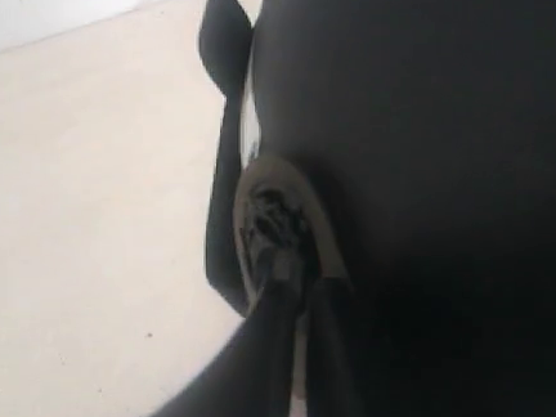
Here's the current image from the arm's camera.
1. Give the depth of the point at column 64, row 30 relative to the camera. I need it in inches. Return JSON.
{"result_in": 23.2}
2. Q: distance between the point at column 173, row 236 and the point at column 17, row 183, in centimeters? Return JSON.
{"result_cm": 13.1}
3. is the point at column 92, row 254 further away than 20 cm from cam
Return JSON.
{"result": true}
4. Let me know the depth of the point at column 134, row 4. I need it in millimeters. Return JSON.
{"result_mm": 609}
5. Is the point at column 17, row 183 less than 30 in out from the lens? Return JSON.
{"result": true}
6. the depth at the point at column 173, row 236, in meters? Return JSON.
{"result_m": 0.488}
